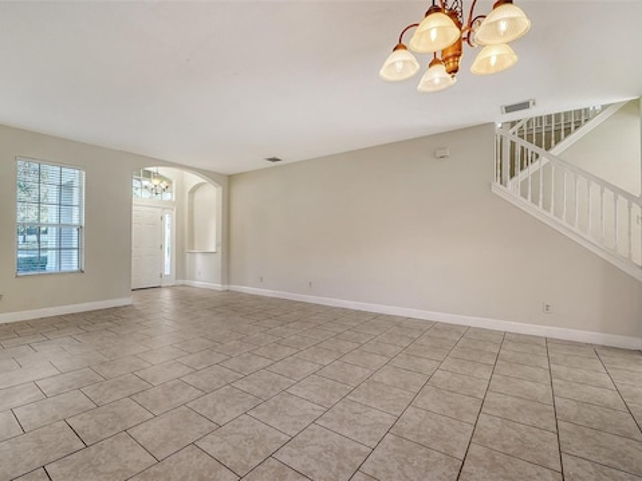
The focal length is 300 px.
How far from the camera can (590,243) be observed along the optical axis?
155 inches

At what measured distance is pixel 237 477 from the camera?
144 centimetres

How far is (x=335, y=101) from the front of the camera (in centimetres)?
355

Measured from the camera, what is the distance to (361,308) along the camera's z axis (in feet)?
17.8

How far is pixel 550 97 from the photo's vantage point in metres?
3.73

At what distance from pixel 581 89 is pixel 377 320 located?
3628mm

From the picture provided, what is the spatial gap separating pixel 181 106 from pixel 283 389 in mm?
3325

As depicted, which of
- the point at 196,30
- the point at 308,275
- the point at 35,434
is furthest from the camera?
the point at 308,275

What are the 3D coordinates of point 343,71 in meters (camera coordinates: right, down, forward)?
(0.19, -1.63, 2.93)

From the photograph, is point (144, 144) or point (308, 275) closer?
point (144, 144)

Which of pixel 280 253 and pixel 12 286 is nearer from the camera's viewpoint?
pixel 12 286

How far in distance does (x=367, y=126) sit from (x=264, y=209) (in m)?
3.16

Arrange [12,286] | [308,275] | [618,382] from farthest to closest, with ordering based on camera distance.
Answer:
[308,275] → [12,286] → [618,382]

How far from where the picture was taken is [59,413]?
1.86 m

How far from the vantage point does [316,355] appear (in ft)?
10.3

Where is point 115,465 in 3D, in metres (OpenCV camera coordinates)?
(-1.07, 1.17, 1.44)

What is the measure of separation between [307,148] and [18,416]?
4.89 m

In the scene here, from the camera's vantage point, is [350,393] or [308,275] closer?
[350,393]

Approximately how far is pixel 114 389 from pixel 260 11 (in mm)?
3064

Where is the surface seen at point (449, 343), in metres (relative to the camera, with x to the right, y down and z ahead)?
(1.46, 1.21, 3.70)

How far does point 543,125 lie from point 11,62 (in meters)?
6.74

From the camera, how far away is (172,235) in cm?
773

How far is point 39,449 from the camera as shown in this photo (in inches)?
59.6
